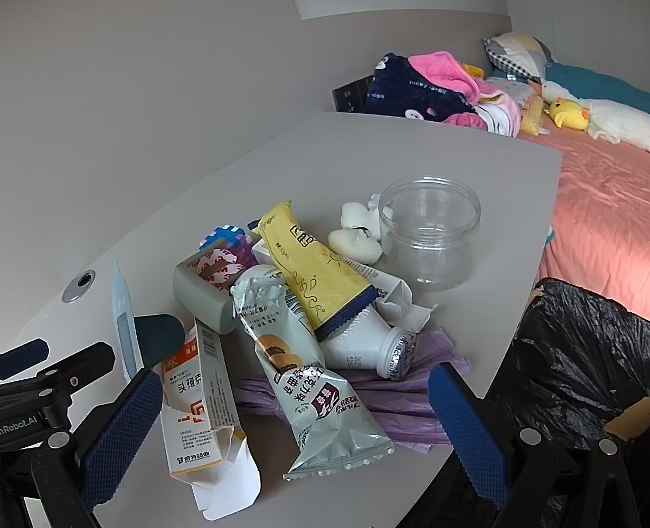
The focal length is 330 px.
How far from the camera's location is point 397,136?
48.1 cm

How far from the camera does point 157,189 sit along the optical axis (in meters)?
0.449

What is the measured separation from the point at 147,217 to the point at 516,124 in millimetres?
1081

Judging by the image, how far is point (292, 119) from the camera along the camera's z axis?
60.6 cm

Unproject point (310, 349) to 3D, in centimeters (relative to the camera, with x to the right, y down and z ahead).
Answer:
(-0.8, 4.8, 17.8)

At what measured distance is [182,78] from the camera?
1.342 feet

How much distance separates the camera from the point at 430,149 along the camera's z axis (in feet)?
1.414

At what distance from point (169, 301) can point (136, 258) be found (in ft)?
0.410

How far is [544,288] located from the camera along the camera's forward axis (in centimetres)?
32.6

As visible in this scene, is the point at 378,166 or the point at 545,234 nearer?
the point at 545,234

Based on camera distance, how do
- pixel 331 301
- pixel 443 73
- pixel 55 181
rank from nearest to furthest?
pixel 331 301, pixel 55 181, pixel 443 73

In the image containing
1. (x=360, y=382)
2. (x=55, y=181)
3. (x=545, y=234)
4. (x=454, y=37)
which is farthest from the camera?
(x=454, y=37)

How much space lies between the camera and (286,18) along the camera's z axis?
1.624ft

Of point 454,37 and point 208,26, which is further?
point 454,37

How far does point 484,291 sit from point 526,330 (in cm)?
18.4

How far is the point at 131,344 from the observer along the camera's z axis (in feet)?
0.628

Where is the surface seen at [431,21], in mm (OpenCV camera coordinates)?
(402, -866, 875)

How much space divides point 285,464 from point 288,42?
661mm

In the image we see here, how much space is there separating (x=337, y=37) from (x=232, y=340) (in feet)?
2.262

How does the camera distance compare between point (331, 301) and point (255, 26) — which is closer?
point (331, 301)

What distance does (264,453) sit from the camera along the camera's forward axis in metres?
0.176

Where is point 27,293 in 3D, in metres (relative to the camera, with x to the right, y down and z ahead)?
(-0.427, 0.037, 0.318)

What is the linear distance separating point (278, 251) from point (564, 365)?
0.411m
